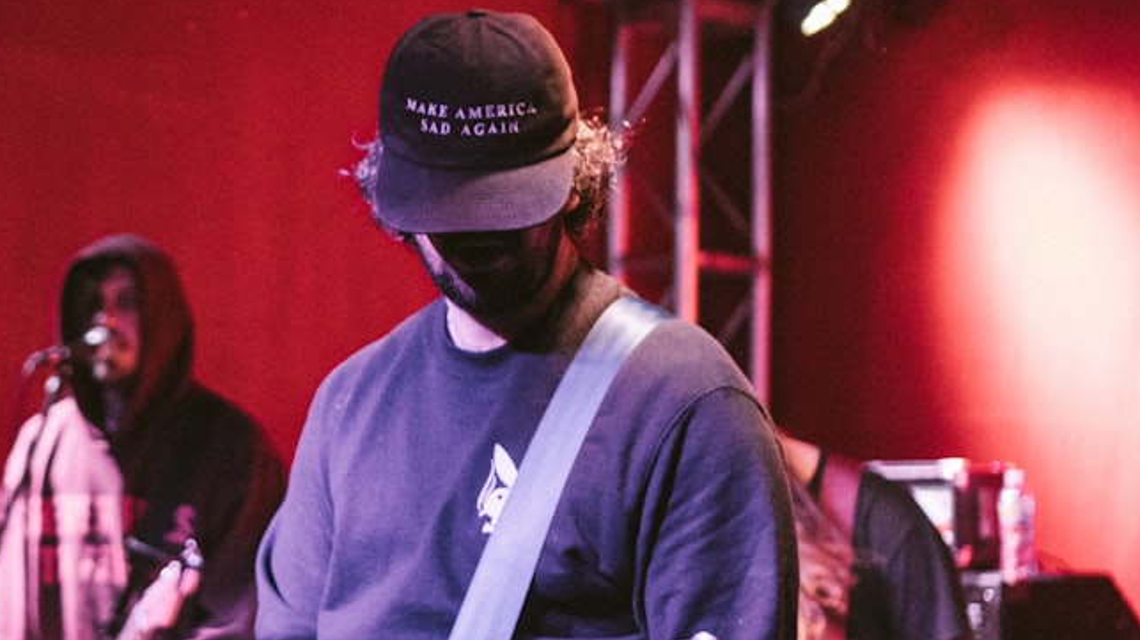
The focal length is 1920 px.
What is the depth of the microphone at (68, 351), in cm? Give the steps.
Edge pixels: (26, 358), (111, 360)
Real span across the line of sight ≈ 26.7 cm
Span in pixels = √((111 − 26)² + (360 − 358)²) = 85 px
Depth = focal length × real span ÷ span in pixels = 1920 × 26.7 ÷ 85 = 603.1 cm
